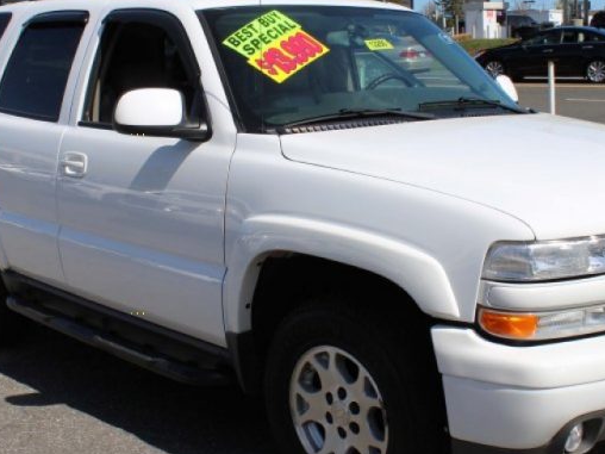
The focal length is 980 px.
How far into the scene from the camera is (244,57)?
416 cm

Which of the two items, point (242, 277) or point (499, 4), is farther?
point (499, 4)

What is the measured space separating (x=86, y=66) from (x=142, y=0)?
0.45m

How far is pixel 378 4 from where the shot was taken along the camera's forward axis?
16.5ft

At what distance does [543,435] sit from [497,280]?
1.66ft

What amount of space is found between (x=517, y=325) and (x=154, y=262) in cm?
179

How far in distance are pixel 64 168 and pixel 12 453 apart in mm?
1332

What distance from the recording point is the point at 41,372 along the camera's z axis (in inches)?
217

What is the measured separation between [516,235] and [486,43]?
42.8 metres

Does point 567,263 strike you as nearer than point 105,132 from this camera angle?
Yes

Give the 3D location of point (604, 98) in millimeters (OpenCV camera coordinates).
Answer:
(6582, -2811, 21040)

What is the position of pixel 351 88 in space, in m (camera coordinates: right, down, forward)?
(0.21, -0.60, 4.25)

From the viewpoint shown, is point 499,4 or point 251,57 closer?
point 251,57

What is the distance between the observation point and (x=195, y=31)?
4.25m

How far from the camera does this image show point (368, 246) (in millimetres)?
3236

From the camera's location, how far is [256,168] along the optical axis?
12.3ft

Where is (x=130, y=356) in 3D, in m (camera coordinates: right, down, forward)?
(-0.76, 0.58, 4.39)

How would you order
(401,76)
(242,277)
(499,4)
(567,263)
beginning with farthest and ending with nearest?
(499,4), (401,76), (242,277), (567,263)

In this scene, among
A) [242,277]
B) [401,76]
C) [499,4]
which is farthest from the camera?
[499,4]

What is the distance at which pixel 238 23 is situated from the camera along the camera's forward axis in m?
4.31

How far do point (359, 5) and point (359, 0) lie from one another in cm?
13

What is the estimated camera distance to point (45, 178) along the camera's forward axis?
16.0ft

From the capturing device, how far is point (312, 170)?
11.6ft
